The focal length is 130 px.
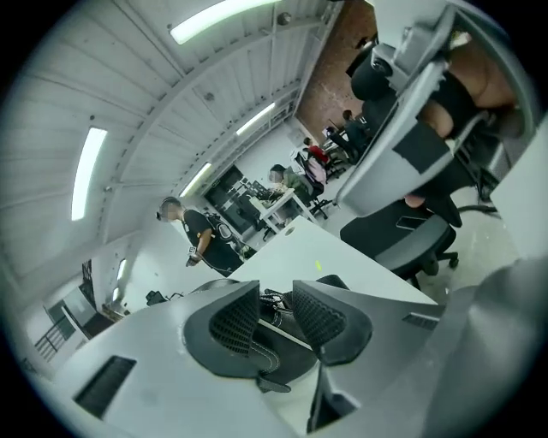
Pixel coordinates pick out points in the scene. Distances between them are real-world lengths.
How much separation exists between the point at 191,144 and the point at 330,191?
3.282 m

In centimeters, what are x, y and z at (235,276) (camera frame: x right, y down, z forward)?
(-21.1, 29.7, 61.7)

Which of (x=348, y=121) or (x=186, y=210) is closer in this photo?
(x=186, y=210)

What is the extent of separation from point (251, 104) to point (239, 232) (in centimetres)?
433.8

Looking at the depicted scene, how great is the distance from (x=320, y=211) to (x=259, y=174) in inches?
116.92

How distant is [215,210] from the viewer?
484.6cm

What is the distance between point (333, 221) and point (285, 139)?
3823 mm

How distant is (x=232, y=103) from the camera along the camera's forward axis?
6.769 feet

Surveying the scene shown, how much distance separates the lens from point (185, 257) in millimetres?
2764

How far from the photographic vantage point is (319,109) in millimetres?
2945

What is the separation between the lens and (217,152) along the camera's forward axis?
11.398 feet

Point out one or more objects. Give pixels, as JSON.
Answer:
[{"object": "bag", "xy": [287, 346]}]

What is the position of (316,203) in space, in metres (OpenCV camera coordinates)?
(0.698, -0.285, 2.227)

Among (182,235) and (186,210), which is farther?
(182,235)

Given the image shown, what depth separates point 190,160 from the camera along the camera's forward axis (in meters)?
2.726

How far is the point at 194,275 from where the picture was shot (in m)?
2.889

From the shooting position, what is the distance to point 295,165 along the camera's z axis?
1.889 m

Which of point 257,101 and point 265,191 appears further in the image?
point 257,101
